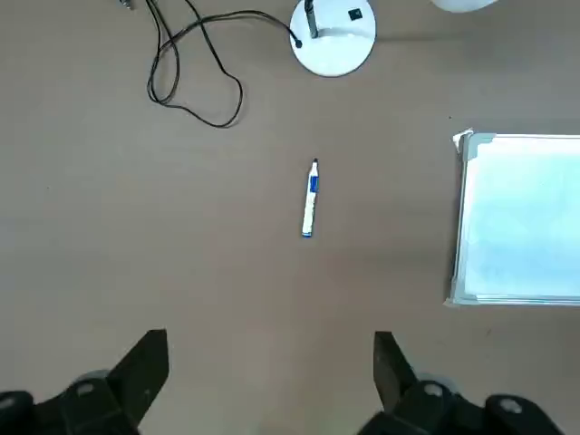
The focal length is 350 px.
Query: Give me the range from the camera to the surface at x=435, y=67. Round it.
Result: 58 cm
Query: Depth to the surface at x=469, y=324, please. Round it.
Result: 64 cm
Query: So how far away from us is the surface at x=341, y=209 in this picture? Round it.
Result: 62 cm
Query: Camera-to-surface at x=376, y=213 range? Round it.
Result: 62 cm
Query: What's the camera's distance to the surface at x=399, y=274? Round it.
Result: 63 cm
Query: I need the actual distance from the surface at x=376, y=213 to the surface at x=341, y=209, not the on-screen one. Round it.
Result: 6 cm
